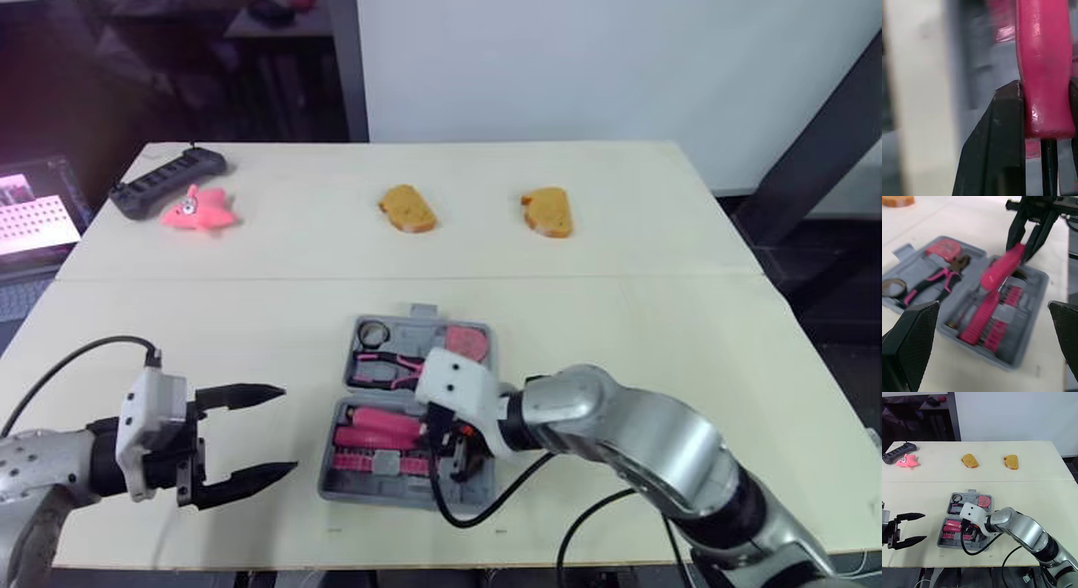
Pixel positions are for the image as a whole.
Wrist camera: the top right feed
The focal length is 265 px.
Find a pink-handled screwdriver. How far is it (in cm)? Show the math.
Pixel: (1039, 19)
Edges: (1021, 77), (1070, 74)
Apparent span = sqrt((1070 - 1021)^2 + (77 - 74)^2) = 49 px
Real span ≈ 1.7 cm
Depth = focal length * real span / apparent span = 265 * 1.7 / 49 = 9.2 cm
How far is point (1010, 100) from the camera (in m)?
0.078
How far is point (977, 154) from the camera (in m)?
0.062
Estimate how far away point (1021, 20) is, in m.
0.095
